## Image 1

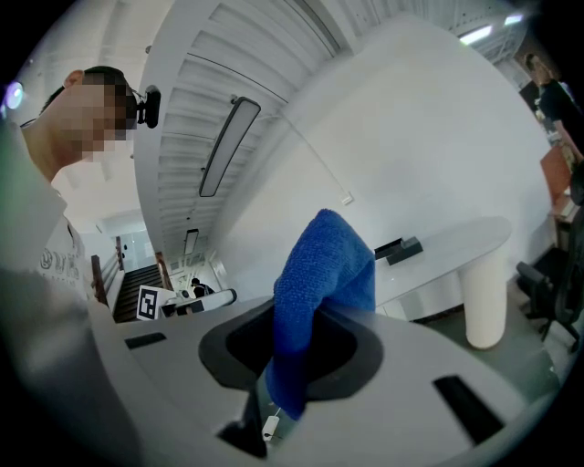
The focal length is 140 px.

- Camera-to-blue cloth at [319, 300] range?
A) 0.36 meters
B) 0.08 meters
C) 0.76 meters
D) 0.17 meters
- B) 0.08 meters
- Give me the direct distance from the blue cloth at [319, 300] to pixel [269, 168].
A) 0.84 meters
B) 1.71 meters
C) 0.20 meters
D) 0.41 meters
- B) 1.71 meters
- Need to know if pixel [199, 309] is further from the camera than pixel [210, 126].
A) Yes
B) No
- B) No
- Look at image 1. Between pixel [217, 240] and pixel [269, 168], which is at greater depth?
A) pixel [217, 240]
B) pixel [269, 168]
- A) pixel [217, 240]
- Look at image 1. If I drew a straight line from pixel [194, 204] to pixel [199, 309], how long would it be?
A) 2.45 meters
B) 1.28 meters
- A) 2.45 meters
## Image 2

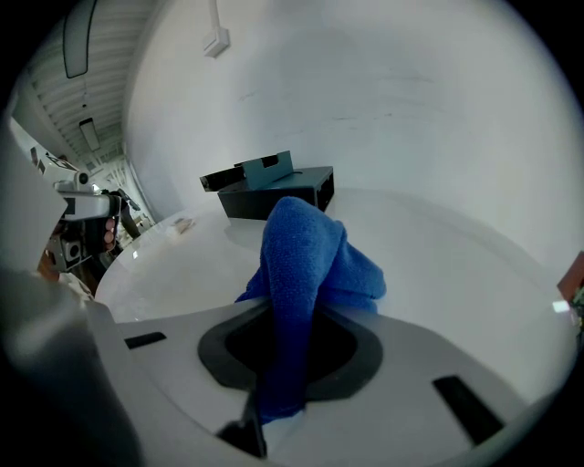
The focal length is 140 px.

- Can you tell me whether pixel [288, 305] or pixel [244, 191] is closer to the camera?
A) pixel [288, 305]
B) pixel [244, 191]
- A) pixel [288, 305]
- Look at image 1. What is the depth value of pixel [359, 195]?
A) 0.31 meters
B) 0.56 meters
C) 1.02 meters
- C) 1.02 meters
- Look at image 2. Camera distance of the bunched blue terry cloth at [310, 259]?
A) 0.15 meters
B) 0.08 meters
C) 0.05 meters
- B) 0.08 meters
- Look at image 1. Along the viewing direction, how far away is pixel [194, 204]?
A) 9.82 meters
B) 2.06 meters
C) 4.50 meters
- B) 2.06 meters
